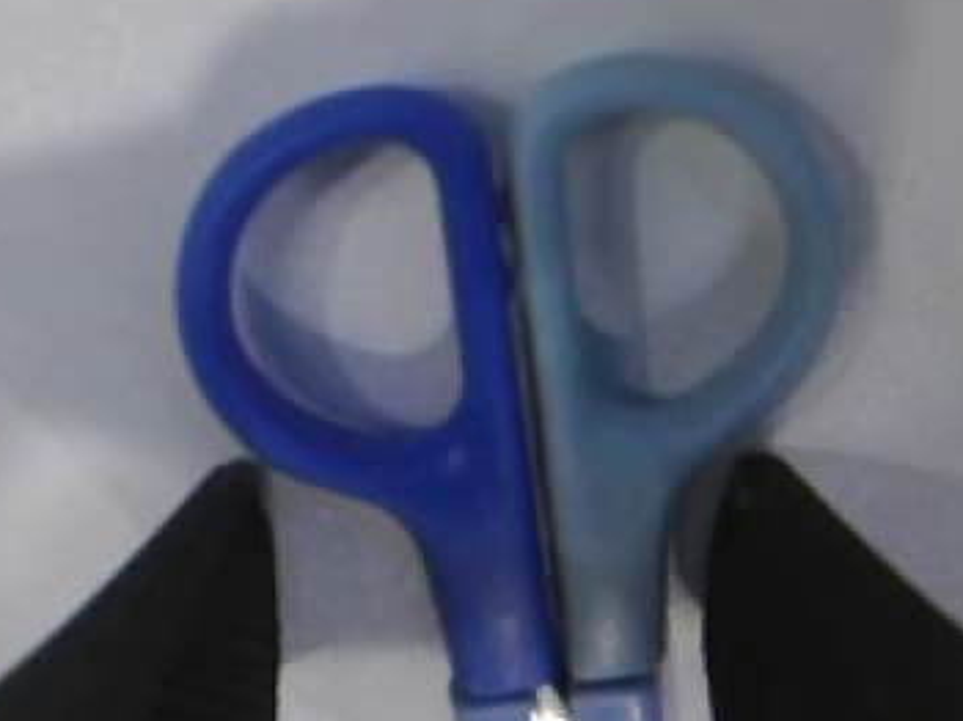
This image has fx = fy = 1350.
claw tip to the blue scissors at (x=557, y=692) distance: 2 centimetres
